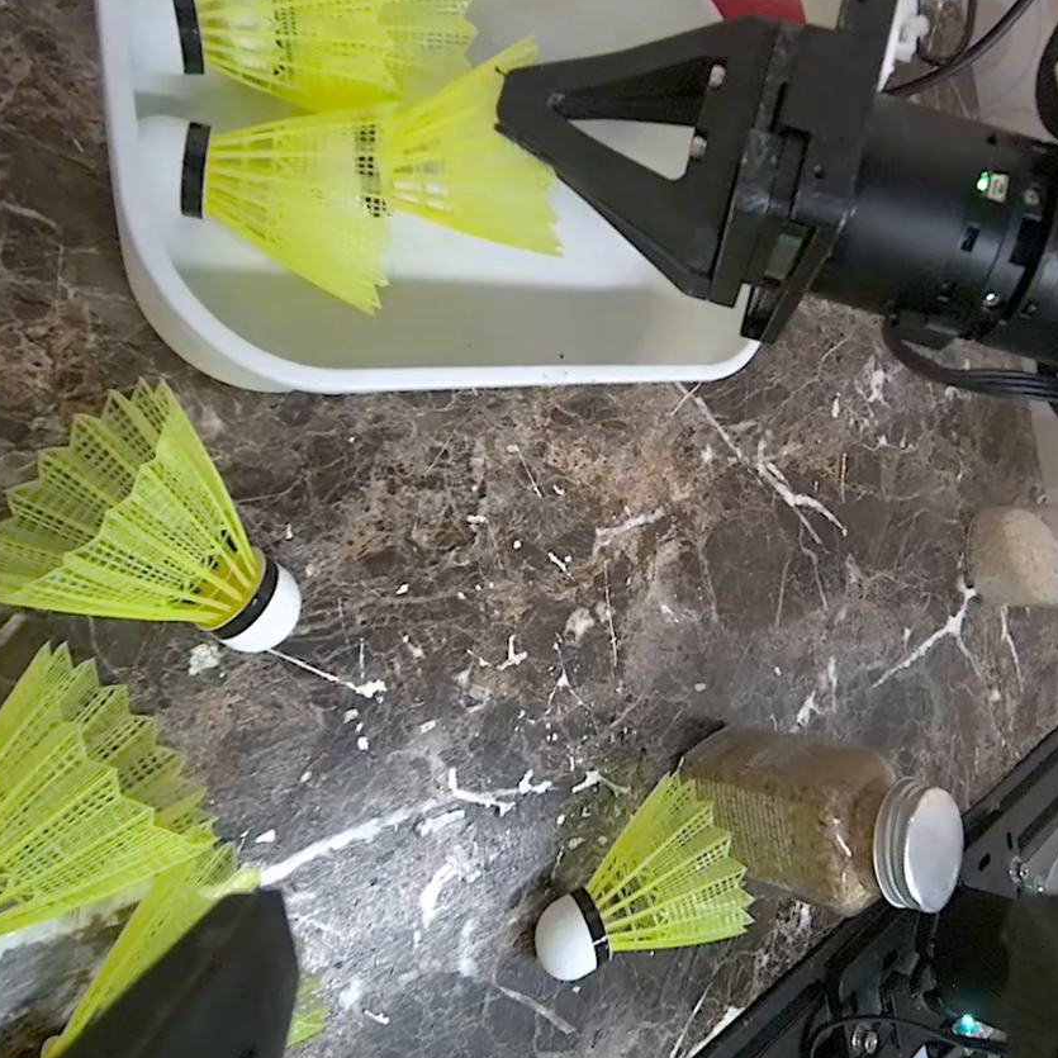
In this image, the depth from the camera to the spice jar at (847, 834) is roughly 12.8 inches.
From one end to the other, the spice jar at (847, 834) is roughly 4.7 inches.
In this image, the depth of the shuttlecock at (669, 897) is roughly 12.9 inches.
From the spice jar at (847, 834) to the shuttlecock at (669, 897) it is 2.8 inches.
